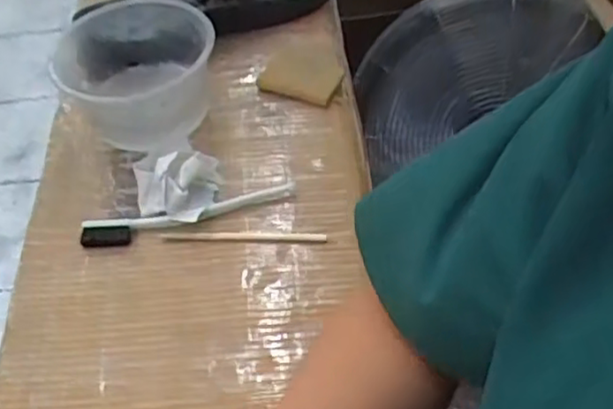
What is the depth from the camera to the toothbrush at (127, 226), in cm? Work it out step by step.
Edge pixels: (80, 235), (292, 194)
Actual span across the view ~ 16.8 cm
Span in pixels = sqrt((292 - 80)**2 + (235 - 194)**2) = 216 px
Focal length ~ 700 px
Depth = focal length * actual span / span in pixels = 700 * 16.8 / 216 = 54.4 cm
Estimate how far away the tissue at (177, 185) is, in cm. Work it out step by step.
Edge pixels: (135, 178), (221, 178)
Actual span across the view ~ 6.8 cm
Span in pixels = 221 - 135 = 86 px
Depth = focal length * actual span / span in pixels = 700 * 6.8 / 86 = 55.3 cm
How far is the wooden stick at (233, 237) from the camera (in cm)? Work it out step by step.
Edge pixels: (160, 238), (328, 238)
Actual span across the view ~ 12.9 cm
Span in pixels = 328 - 160 = 168 px
Depth = focal length * actual span / span in pixels = 700 * 12.9 / 168 = 53.8 cm
